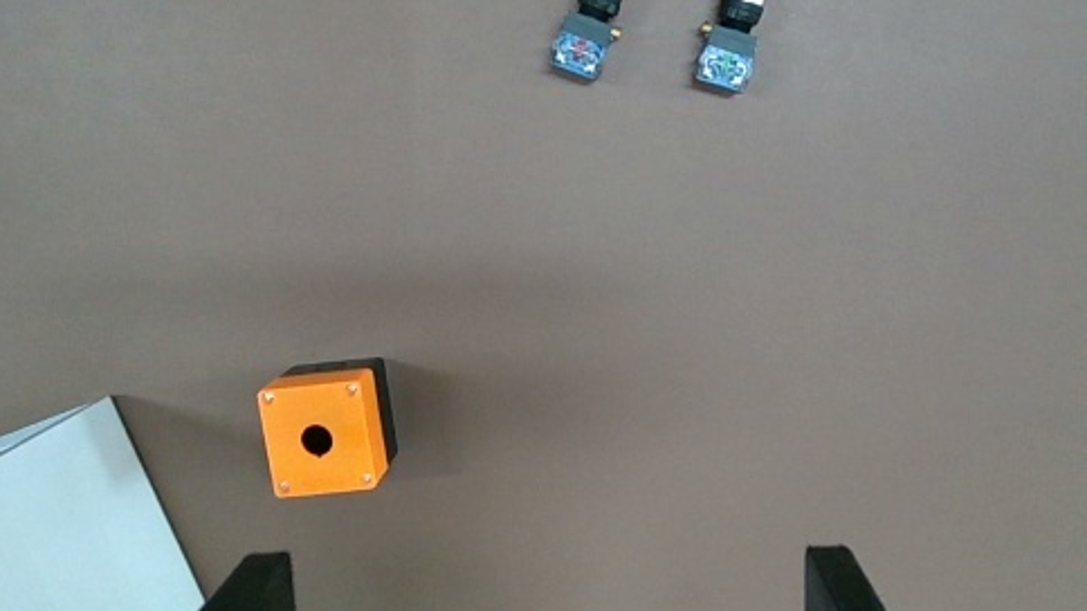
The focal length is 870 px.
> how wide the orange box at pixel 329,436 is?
3.4 inches
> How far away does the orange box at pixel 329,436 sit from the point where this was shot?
23.6 inches
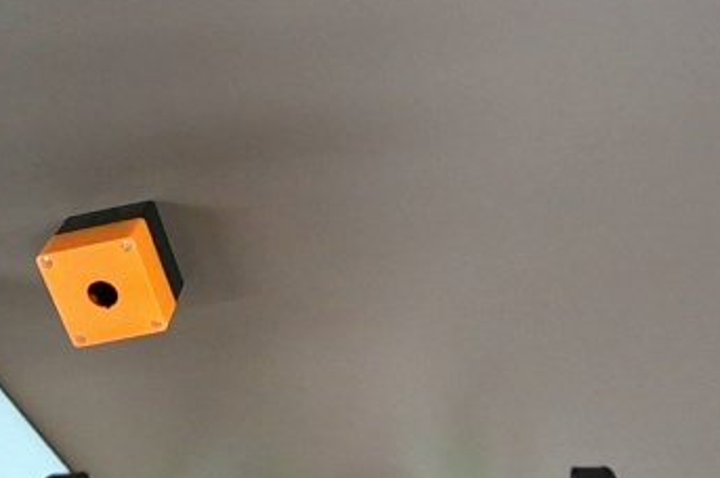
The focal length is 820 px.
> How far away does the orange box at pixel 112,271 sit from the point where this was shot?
22.1 inches
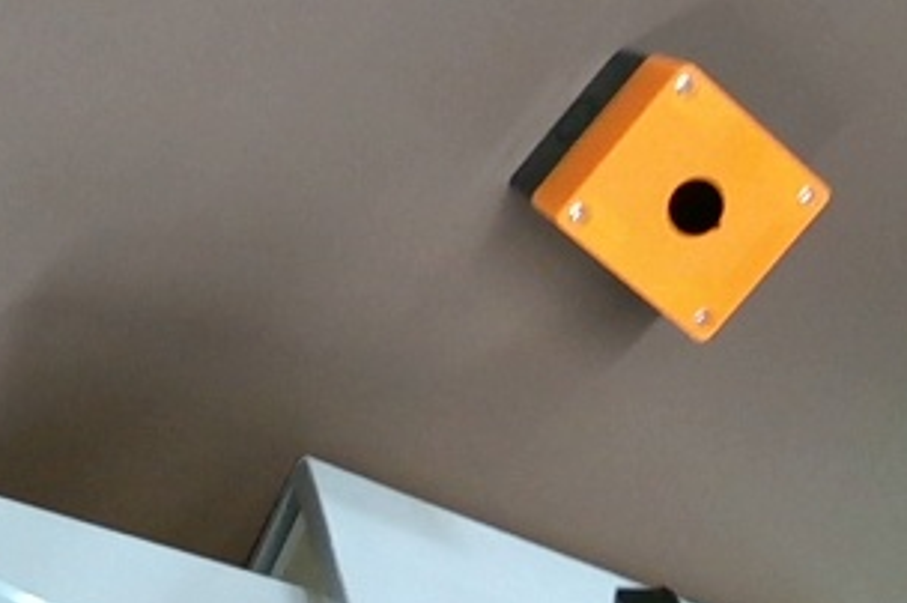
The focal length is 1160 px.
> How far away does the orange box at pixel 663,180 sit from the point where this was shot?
15.9 inches
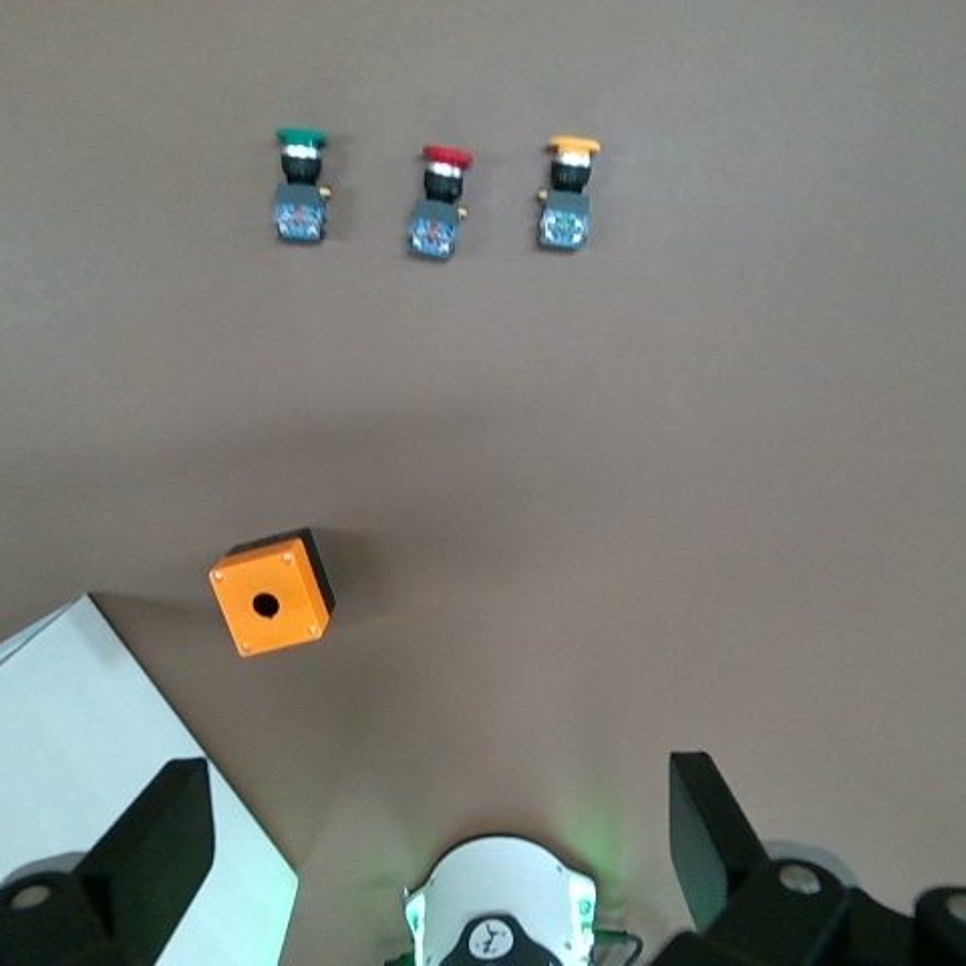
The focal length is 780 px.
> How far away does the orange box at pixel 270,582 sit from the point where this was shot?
24.4 inches
